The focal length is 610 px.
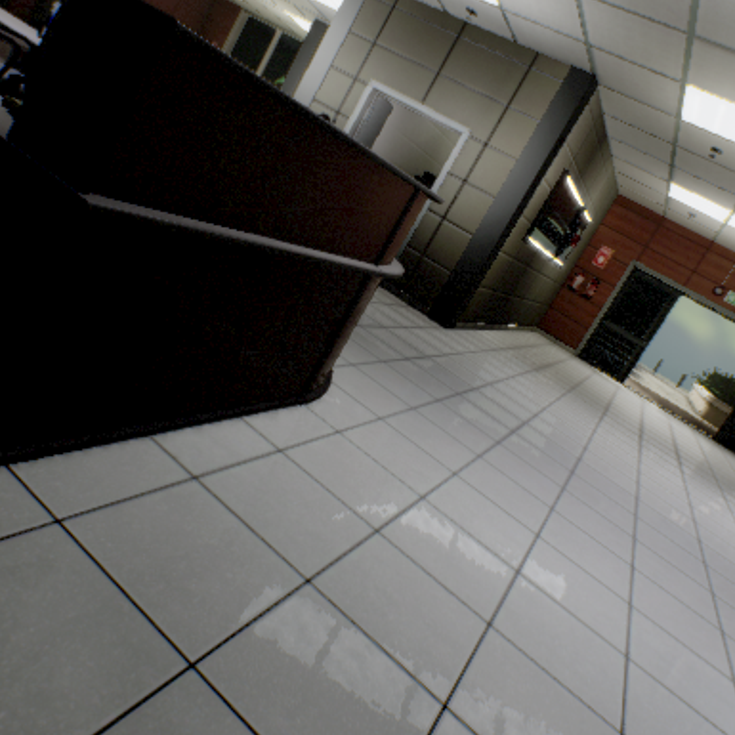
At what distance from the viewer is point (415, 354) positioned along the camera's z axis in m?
5.24

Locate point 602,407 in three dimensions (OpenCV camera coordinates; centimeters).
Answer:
(313, 49, 802)

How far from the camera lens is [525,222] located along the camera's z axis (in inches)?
293

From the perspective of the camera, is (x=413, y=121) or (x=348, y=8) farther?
(x=413, y=121)

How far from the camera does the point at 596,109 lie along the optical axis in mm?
7140

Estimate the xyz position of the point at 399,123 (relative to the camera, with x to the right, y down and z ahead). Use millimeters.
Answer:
(574, -4181, 9922)

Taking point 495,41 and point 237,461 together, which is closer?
point 237,461

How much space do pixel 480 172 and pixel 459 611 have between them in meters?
5.75

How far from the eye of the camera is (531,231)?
7.72 m

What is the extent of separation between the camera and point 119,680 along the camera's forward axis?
1.35 meters

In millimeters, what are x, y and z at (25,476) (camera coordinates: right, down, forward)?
(-891, 271, 1708)

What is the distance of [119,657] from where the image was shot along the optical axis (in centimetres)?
139

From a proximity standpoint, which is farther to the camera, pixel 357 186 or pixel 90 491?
pixel 357 186

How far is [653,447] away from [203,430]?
6.40m

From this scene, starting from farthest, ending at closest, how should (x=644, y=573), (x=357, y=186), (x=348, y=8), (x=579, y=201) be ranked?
(x=579, y=201) → (x=348, y=8) → (x=644, y=573) → (x=357, y=186)

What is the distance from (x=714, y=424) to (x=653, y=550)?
2153cm

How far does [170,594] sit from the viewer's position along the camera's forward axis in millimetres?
1610

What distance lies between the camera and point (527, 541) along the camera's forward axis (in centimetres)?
299

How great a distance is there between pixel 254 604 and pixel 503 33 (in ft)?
22.5

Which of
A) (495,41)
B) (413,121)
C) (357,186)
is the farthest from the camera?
(413,121)

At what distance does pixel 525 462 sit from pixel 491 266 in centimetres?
377

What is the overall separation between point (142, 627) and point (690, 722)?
1987 millimetres

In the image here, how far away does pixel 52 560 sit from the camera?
1.52 m
